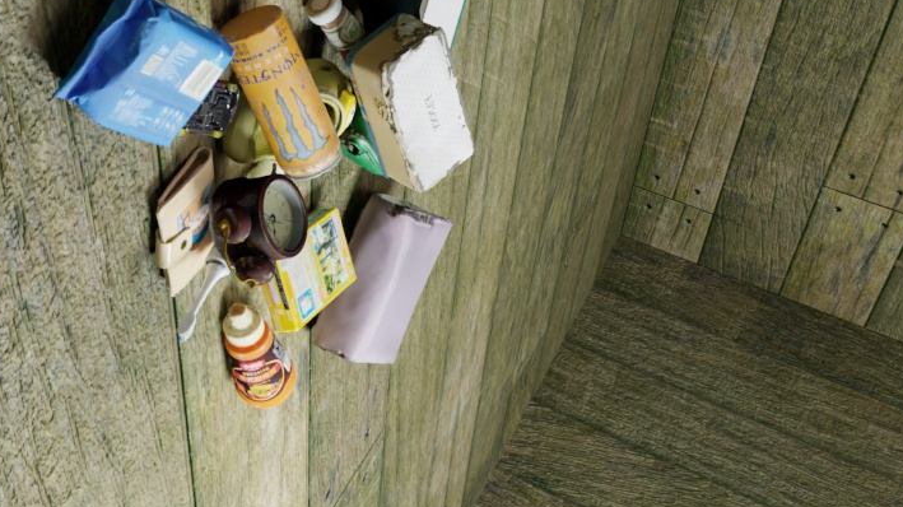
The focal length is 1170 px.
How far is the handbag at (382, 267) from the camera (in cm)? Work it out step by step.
Edge pixels: (412, 204), (346, 359)
Real size across the line of sight: about 20.6 cm
Size in pixels = sqrt((412 - 346)^2 + (359 - 204)^2) = 168 px
Depth = focal length * real size / size in pixels = 1170 * 20.6 / 168 = 143.5 cm
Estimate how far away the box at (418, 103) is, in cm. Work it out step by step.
Edge pixels: (386, 23), (440, 180)
Real size across the line of sight: about 16.1 cm
Size in pixels = sqrt((440 - 386)^2 + (180 - 23)^2) = 166 px
Depth = focal length * real size / size in pixels = 1170 * 16.1 / 166 = 113.5 cm
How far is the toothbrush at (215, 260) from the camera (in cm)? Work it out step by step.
Edge pixels: (264, 158), (185, 342)
Real size across the line of sight: about 17.9 cm
Size in pixels = sqrt((264 - 185)^2 + (342 - 158)^2) = 200 px
Depth = focal length * real size / size in pixels = 1170 * 17.9 / 200 = 104.7 cm
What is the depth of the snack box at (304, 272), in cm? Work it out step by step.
Edge pixels: (343, 228), (272, 328)
Real size across the line of sight: about 13.1 cm
Size in pixels = sqrt((343 - 272)^2 + (328 - 228)^2) = 123 px
Depth = focal length * real size / size in pixels = 1170 * 13.1 / 123 = 124.6 cm
